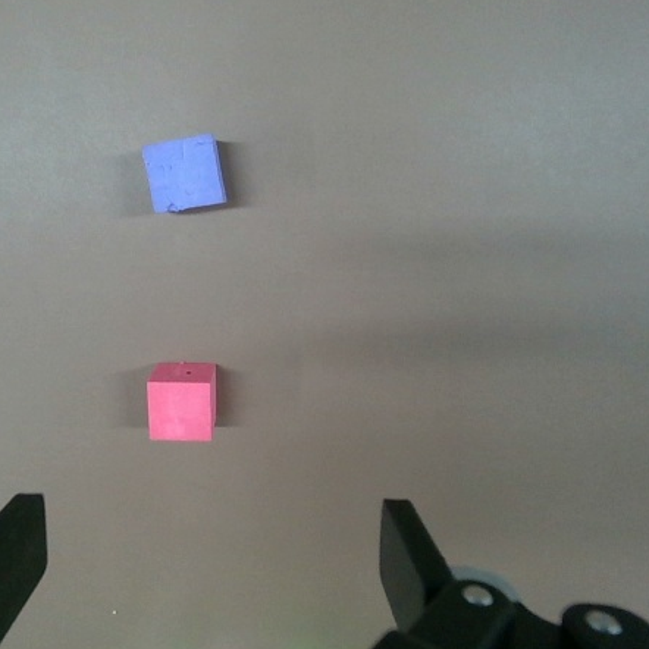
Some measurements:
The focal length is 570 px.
**Hey, is the hand aimed at the red-pink block @ 181,389 to within about 3 cm?
A: No
B: Yes**
A

**Please say distance from gripper finger tip until the purple-blue block @ 184,173.
A: 98.5 cm
B: 37.8 cm
C: 159.0 cm
D: 61.0 cm**
B

**How much more forward travel do the fingers need to be level with the red-pink block @ 181,389?
A: 36.8 cm
B: 169.6 cm
C: 79.0 cm**
A

